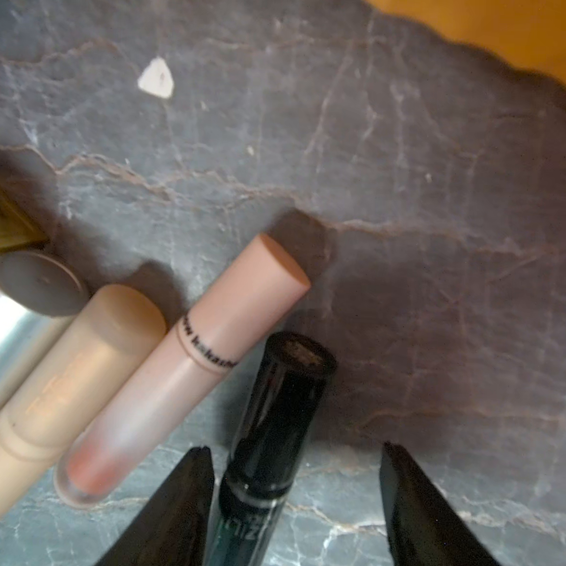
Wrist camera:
How much should the hand move in the plane normal to the approach direction to point right at the brown tube at (114,334), in inches? Left: 1.8in; up: 1.6in.
How far ahead of your fingertips is the brown tube at (114,334), counting only the way the gripper faces, in inches? ~0.2in.
